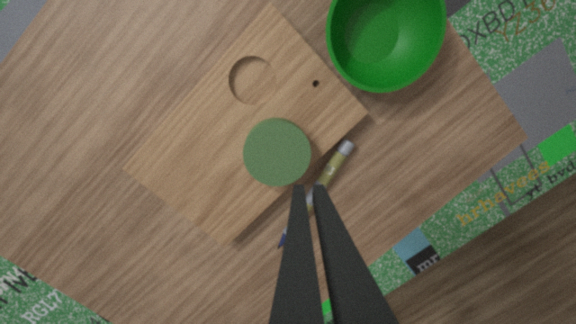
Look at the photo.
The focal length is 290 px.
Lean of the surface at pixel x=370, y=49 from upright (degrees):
90°
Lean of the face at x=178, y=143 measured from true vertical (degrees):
90°
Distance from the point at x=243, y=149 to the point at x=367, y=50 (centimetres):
12 centimeters
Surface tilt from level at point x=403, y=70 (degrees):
64°
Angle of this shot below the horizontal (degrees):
71°
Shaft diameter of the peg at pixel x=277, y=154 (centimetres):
5 centimeters
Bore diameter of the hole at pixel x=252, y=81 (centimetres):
3 centimeters
